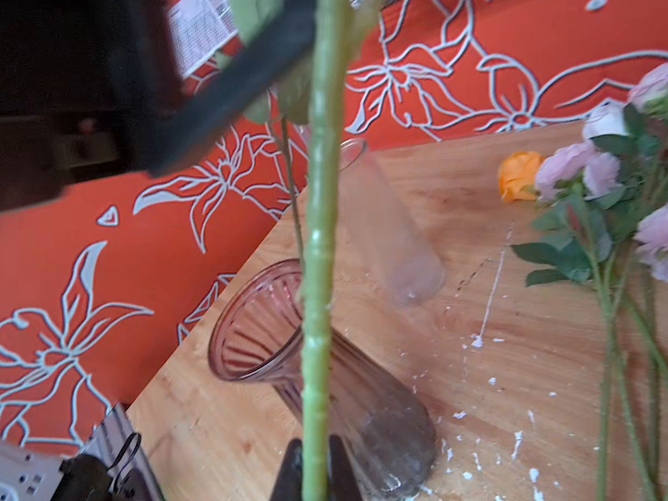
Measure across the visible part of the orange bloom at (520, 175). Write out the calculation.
Real span ≈ 5.6 cm
Endpoints: (520, 152), (520, 199)
Apparent span = 199 - 152 = 47 px
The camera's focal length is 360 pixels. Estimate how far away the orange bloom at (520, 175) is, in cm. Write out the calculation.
Depth = focal length * real span / apparent span = 360 * 5.6 / 47 = 42.9 cm
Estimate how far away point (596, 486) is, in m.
0.26
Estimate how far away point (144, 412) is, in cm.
65.9
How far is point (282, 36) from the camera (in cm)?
7.4
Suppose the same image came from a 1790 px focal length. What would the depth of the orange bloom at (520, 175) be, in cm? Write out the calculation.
Depth = focal length * real span / apparent span = 1790 * 5.6 / 47 = 213.3 cm
